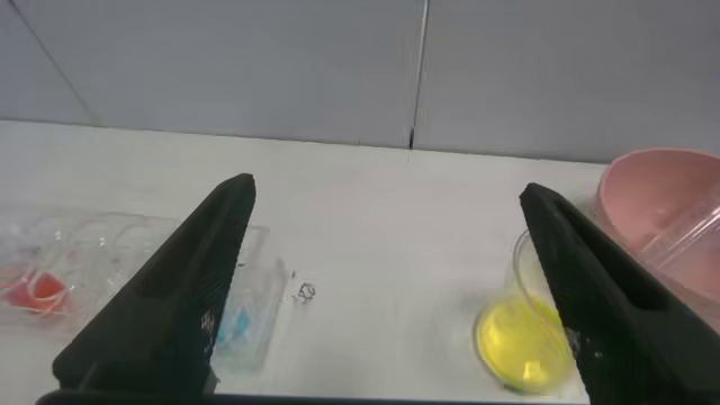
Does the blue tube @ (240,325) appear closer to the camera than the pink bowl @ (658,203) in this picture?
yes

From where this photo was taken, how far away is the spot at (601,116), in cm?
approximately 35.8 centimetres

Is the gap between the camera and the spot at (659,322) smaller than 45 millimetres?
no

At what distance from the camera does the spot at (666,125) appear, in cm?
approximately 35.7 centimetres

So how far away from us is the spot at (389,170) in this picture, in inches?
approximately 15.9 inches

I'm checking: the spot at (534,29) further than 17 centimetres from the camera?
yes

